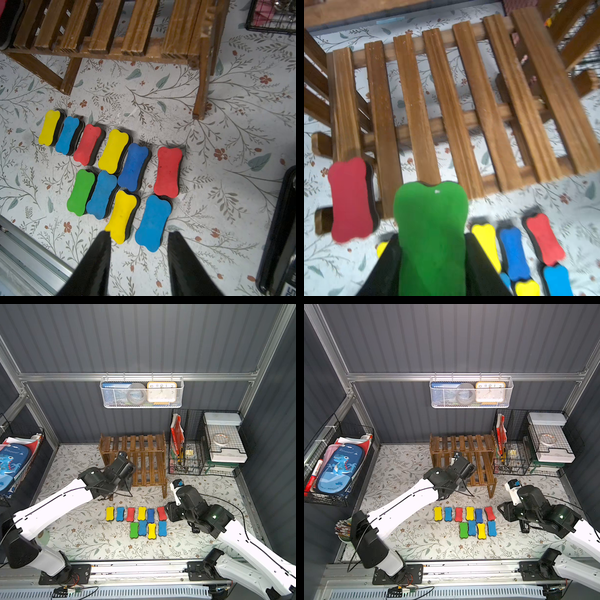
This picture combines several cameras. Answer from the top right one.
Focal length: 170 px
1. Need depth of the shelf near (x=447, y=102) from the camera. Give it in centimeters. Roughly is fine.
roughly 19cm
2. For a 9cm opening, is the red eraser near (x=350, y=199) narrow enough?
yes
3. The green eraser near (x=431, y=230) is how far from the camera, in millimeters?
roughly 84mm
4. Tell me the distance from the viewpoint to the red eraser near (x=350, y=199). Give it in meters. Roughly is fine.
roughly 0.15m
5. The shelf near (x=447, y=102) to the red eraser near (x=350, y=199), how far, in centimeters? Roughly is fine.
roughly 14cm
